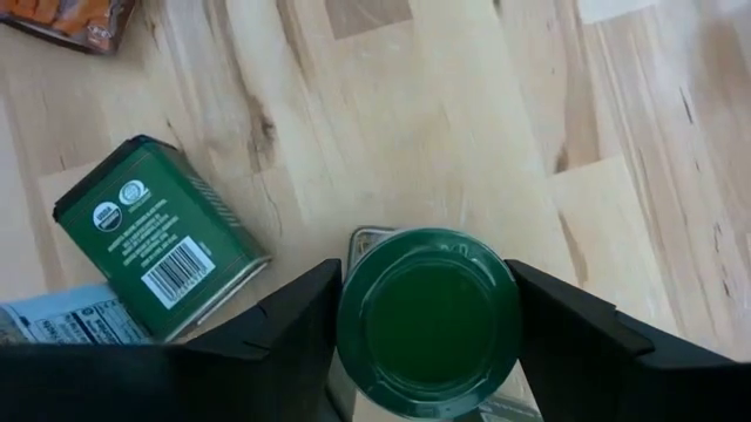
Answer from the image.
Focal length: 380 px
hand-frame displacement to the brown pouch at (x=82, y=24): Left by 15.7 cm / up by 8.1 cm / forward by 11.0 cm
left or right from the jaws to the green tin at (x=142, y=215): Left
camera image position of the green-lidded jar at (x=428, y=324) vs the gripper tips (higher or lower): Lower
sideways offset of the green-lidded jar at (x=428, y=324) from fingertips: Right by 0.1 cm
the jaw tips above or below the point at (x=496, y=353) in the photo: Above
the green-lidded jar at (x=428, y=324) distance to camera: 8.5 cm
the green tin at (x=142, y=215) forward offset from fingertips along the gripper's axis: 6.2 cm
